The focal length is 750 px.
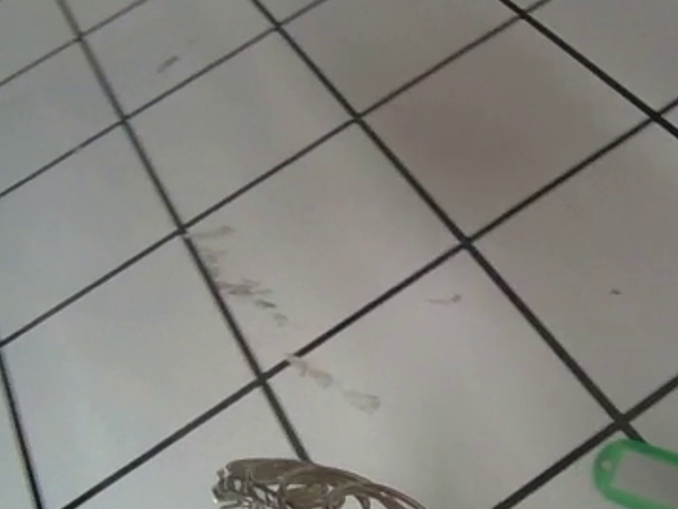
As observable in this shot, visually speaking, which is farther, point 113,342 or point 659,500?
point 113,342

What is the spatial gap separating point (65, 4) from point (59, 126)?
0.411ft

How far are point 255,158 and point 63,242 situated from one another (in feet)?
0.343

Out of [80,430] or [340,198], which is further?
[340,198]

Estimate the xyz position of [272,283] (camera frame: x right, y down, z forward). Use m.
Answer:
(-0.028, 0.013, 0.332)

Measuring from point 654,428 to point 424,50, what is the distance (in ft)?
0.748

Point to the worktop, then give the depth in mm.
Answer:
(593, 116), 324 mm

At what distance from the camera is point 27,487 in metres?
0.315

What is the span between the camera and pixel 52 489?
31.1 cm

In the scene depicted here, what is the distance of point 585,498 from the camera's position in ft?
0.766

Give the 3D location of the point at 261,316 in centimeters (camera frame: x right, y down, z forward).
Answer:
(-3.2, 2.6, 32.4)

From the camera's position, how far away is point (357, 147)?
363 mm

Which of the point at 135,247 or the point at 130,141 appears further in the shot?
the point at 130,141

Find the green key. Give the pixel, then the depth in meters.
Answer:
(669,500), 0.223 meters

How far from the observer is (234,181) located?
377 mm

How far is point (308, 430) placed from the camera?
0.285 meters

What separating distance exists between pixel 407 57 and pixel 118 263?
17.4 centimetres

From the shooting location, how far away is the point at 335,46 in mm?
412

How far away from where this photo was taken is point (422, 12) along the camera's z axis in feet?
1.327
